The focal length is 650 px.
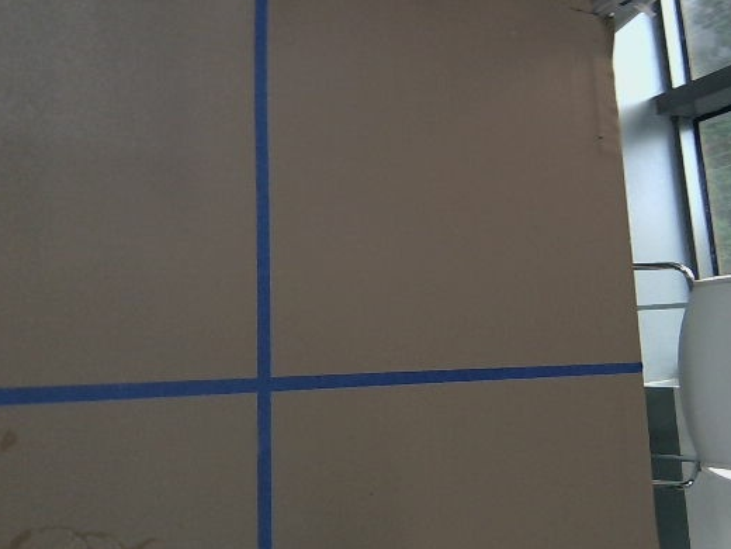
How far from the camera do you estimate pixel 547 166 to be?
2.028 ft

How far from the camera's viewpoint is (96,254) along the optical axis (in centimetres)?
40.9

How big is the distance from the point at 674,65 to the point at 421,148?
2002 mm

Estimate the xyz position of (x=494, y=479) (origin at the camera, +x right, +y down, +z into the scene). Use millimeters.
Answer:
(107, 170, 540)

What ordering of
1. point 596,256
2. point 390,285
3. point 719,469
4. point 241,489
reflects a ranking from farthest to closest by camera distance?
1. point 719,469
2. point 596,256
3. point 390,285
4. point 241,489

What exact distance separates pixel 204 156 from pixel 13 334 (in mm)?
166

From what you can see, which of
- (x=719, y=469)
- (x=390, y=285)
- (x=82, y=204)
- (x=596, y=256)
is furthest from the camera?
(x=719, y=469)

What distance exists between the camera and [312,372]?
1.549 ft

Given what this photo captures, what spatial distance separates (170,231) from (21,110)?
114 mm

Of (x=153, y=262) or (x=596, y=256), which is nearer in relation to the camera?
(x=153, y=262)

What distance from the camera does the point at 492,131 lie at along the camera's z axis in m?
0.59

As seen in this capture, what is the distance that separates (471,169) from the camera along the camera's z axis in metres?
0.57

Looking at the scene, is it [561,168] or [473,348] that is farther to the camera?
[561,168]

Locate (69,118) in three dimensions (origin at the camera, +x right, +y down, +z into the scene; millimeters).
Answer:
(-187, -99, 410)

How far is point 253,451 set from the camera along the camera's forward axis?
44.3 centimetres

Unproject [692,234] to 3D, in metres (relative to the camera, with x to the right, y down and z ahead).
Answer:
(1.069, -0.131, 2.114)

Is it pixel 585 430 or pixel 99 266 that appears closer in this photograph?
pixel 99 266

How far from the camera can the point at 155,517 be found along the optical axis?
0.41 metres

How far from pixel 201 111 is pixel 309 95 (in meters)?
0.09

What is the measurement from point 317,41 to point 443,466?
351 millimetres

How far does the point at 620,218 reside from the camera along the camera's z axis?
0.66 m

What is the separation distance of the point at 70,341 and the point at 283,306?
141 mm

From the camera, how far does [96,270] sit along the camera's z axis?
40.8cm
